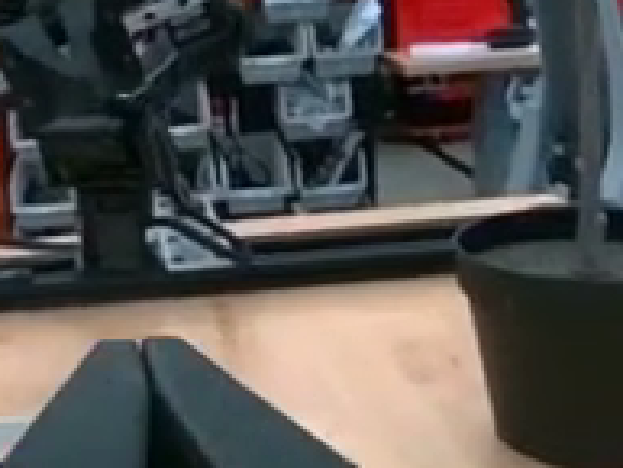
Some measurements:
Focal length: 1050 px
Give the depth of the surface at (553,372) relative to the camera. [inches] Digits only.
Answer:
19.9
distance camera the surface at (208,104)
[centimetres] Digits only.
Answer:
252.0
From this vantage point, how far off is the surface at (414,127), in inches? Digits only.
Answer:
158.4
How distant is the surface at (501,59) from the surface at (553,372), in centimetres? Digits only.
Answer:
208.8
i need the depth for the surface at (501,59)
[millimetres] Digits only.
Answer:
2521
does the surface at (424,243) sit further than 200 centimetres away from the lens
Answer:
no
